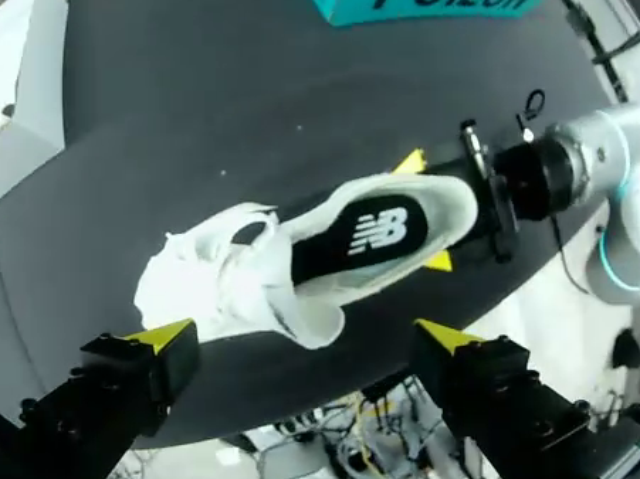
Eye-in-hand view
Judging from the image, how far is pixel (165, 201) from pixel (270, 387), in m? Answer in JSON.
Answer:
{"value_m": 0.222}
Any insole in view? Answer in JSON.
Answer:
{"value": true}
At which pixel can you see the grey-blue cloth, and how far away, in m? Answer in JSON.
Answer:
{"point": null, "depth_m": null}
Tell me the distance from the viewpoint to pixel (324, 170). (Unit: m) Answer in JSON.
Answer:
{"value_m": 0.296}
